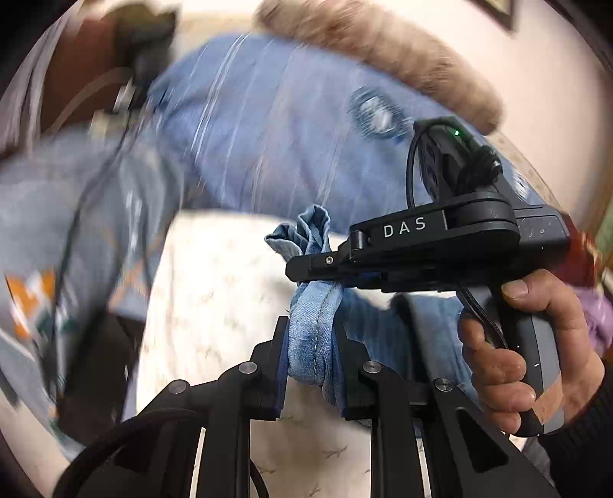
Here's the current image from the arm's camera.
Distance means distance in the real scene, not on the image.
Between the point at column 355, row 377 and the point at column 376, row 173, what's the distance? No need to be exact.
0.48m
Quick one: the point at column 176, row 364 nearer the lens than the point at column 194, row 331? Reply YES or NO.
YES
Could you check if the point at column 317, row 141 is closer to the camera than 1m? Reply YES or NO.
YES
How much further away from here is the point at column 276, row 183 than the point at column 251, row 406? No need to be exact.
0.45m
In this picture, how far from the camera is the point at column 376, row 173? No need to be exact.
0.48m
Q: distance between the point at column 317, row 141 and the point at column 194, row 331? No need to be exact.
0.46m
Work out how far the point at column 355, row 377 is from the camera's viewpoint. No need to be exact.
0.08m
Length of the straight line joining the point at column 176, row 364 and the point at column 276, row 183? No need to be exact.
0.43m
